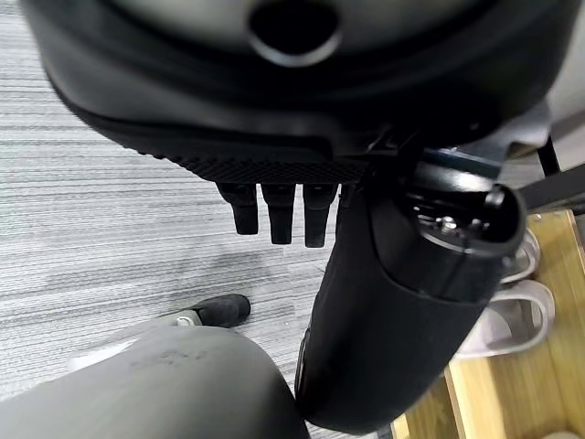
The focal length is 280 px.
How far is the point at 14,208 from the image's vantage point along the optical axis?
49.4cm

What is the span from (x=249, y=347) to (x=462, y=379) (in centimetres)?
40.4

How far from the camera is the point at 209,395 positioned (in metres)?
0.083

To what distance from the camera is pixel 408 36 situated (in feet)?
0.132

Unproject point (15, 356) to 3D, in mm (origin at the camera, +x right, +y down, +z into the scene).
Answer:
(-501, 217, 468)

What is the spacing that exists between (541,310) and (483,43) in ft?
1.579

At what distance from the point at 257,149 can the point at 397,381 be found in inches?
2.49

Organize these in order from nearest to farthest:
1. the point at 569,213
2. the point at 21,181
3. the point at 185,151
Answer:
1. the point at 185,151
2. the point at 569,213
3. the point at 21,181

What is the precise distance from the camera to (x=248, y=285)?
0.579 metres

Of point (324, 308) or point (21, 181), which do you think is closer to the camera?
point (324, 308)

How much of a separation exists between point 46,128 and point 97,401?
671mm

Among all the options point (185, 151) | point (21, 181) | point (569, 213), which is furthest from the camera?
point (21, 181)

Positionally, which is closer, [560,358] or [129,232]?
[560,358]

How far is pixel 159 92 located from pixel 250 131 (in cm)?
1.7

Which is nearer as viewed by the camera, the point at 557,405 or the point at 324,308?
the point at 324,308

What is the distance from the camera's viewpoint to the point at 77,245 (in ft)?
1.685

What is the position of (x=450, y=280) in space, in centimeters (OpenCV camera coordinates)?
(2.5, 0.9, 4.9)

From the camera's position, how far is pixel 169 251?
0.548m

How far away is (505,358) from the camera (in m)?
0.423

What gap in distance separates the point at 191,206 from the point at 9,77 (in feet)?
1.383

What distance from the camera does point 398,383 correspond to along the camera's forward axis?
66 millimetres

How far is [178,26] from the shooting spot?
0.040 m

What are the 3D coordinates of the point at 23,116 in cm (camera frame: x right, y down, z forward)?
(-53.8, -21.6, 52.0)
